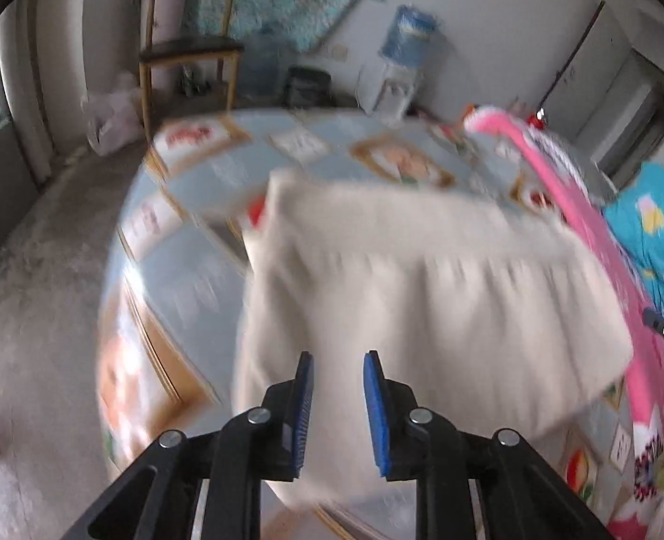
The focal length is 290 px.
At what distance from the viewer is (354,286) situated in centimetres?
20.4

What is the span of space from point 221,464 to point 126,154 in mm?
1281

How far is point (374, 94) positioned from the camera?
1.468 m

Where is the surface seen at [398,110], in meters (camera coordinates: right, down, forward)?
(0.406, -0.996, 1.566)

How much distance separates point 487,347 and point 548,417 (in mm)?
93

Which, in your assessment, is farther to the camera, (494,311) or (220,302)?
(494,311)

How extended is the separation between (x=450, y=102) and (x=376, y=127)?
1828 millimetres

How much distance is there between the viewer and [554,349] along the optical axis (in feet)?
0.722

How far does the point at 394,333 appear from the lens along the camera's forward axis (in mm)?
191

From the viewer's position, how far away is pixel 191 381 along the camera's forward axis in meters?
0.160

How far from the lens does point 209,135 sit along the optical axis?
312 millimetres

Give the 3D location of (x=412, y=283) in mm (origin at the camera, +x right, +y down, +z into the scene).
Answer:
(62, 10, 215)

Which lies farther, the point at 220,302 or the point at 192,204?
the point at 192,204

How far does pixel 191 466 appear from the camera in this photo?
59 millimetres

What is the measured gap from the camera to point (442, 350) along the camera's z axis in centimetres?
19.5

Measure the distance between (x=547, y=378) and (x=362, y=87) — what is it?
183.3 cm

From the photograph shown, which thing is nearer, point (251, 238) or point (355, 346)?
point (355, 346)

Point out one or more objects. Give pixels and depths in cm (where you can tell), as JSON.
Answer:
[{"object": "folded cream garment", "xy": [429, 295], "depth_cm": 21.4}, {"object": "water dispenser", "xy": [401, 64]}, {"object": "wooden chair", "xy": [188, 54]}, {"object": "round table", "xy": [184, 276], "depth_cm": 20.0}]
